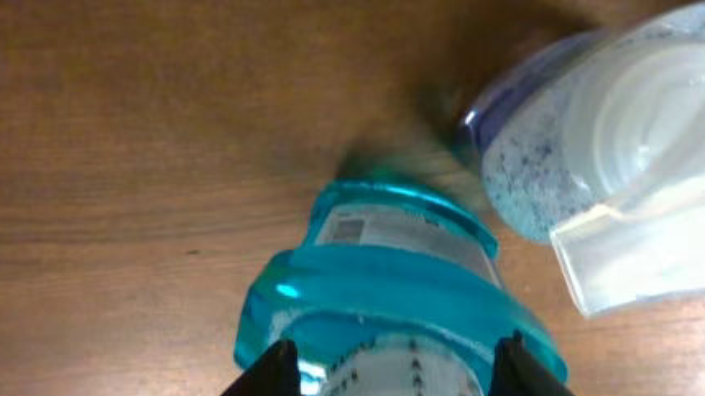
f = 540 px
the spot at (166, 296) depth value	0.27 m
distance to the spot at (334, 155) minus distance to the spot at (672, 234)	0.17 m
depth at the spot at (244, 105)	0.24 m
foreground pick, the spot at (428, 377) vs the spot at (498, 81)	the spot at (428, 377)
